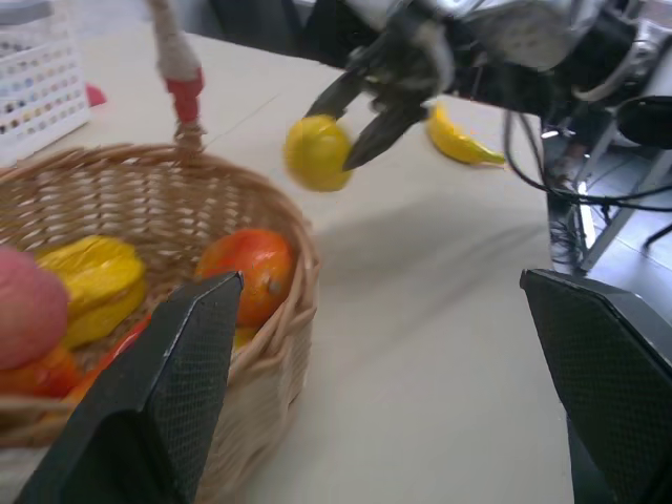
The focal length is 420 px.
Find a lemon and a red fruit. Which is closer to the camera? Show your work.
Lemon: at (318, 146), depth ≈ 28.5 cm
Red fruit: at (34, 296), depth ≈ 19.4 cm
Comparison: 19.4 < 28.5
Closer to the camera: red fruit
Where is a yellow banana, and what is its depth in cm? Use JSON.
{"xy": [460, 147], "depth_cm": 52.6}
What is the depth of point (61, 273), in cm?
24.8
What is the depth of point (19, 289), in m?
0.187
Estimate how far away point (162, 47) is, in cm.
22.6
